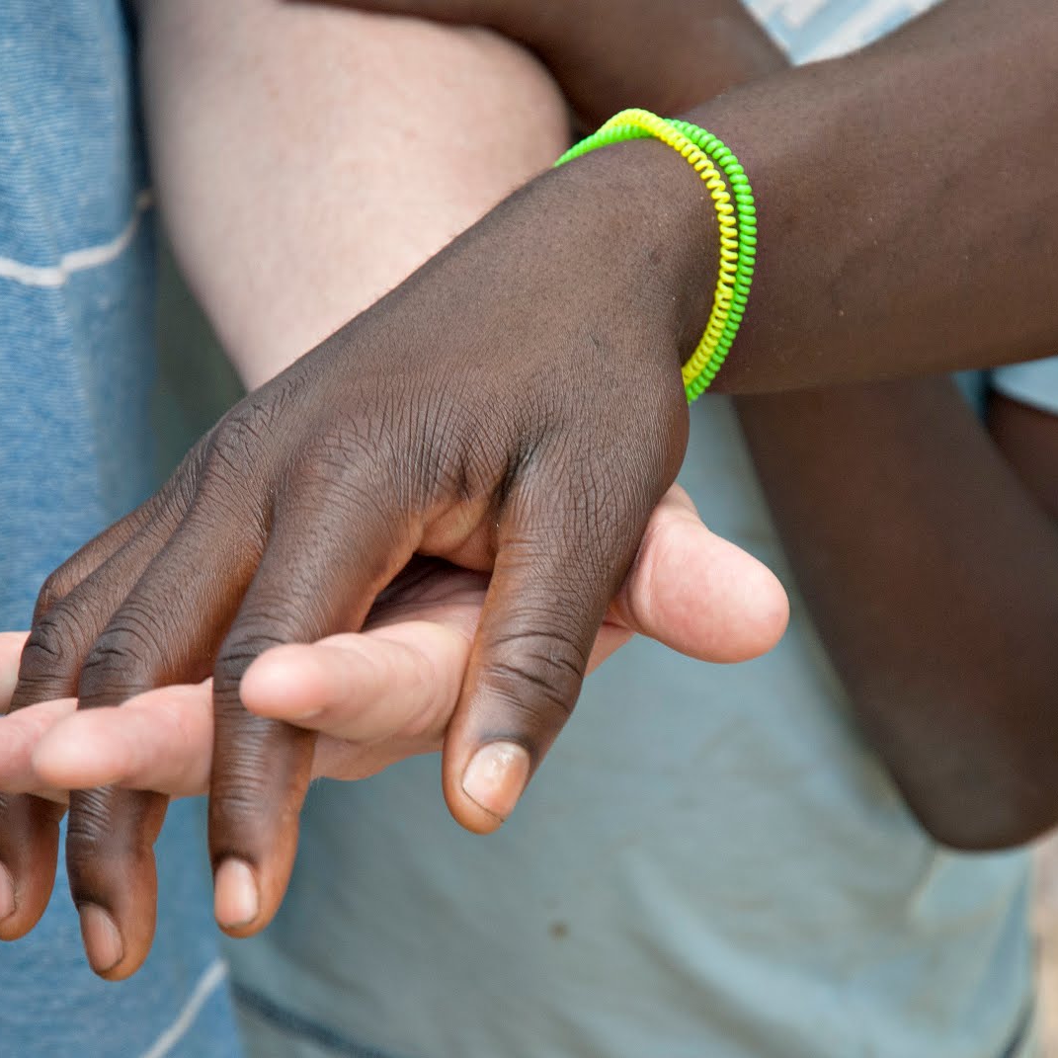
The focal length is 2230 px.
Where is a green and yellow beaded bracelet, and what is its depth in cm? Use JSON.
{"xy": [728, 226], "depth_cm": 38.6}
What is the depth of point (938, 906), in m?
0.568
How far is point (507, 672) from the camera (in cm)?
33.5
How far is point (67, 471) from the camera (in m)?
0.446
